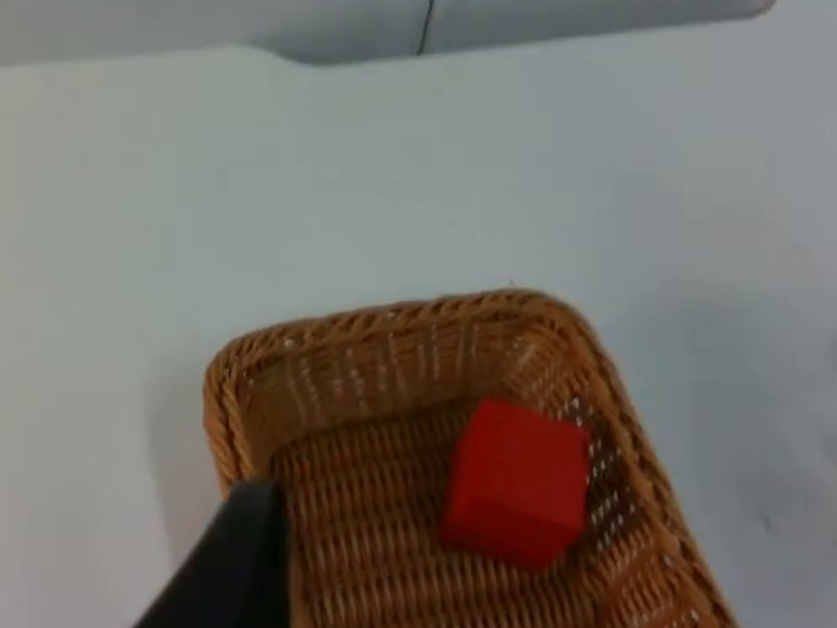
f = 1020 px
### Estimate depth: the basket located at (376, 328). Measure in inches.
19 in.

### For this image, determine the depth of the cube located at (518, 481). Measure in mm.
432 mm.

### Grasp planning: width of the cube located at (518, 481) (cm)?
6 cm.

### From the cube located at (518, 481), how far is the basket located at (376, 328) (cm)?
9 cm.

